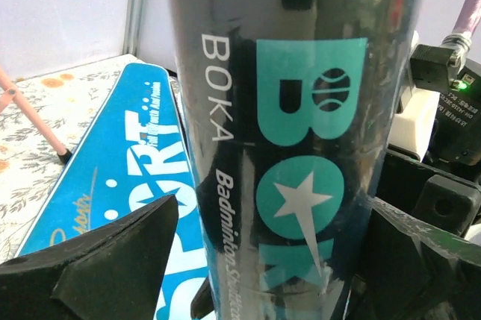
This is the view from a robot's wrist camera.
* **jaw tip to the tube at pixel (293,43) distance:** 10 cm
